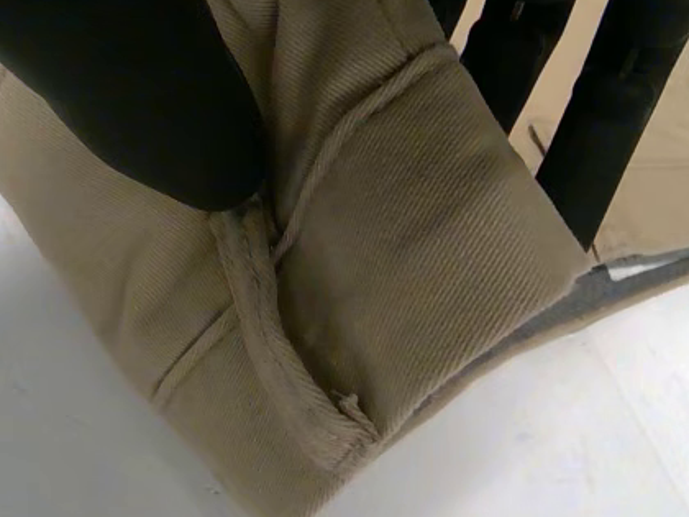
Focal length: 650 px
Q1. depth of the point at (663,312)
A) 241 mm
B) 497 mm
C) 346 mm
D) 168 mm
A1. A) 241 mm

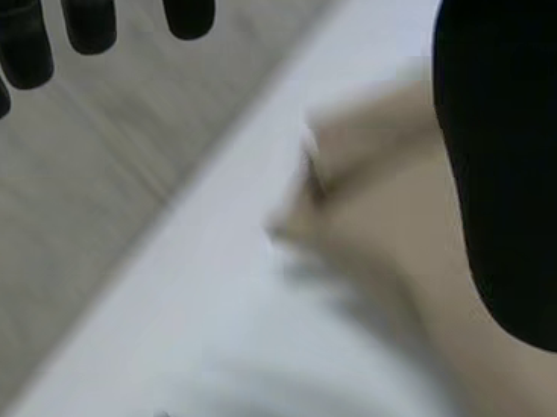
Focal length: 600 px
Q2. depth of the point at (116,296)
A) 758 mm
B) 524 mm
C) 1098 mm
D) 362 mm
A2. B) 524 mm

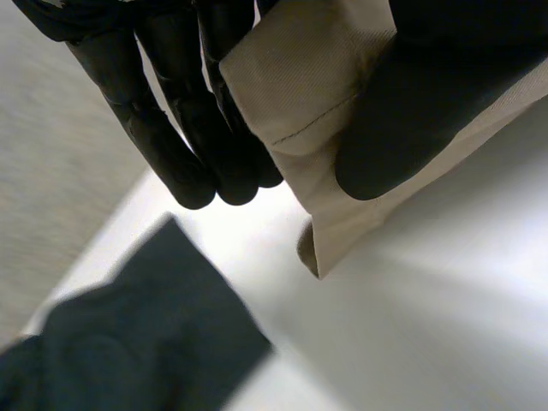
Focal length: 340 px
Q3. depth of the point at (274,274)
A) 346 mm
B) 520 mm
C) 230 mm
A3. C) 230 mm

